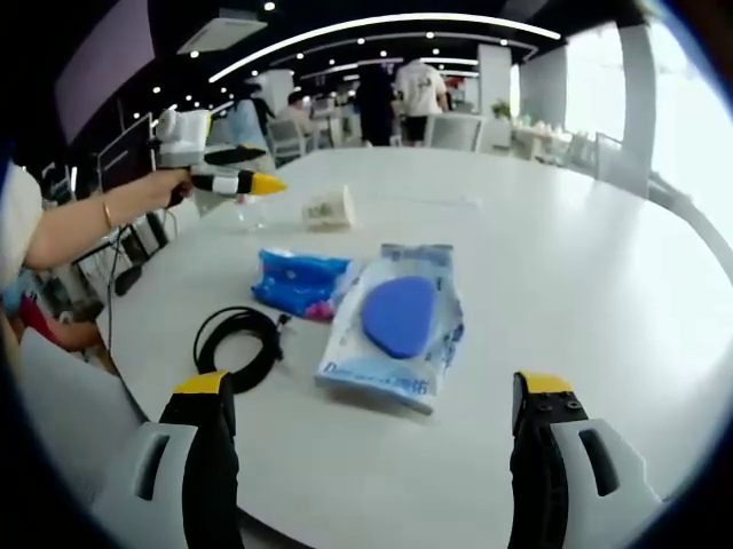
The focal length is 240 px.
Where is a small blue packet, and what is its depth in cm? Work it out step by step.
Position in the image: (299, 281)
Endpoints: (296, 316), (306, 256)
Span in the image = √((306 - 296)² + (316 - 256)²) = 61 px
Actual span ≈ 7.4 cm
Distance from the camera = focal length × actual span / span in the image = 240 × 7.4 / 61 = 29.1 cm
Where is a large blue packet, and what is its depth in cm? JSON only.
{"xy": [371, 374], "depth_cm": 19.3}
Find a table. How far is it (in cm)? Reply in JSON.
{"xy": [572, 262], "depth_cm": 29.6}
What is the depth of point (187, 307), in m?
0.293
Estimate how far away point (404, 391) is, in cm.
16.9
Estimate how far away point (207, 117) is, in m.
0.201
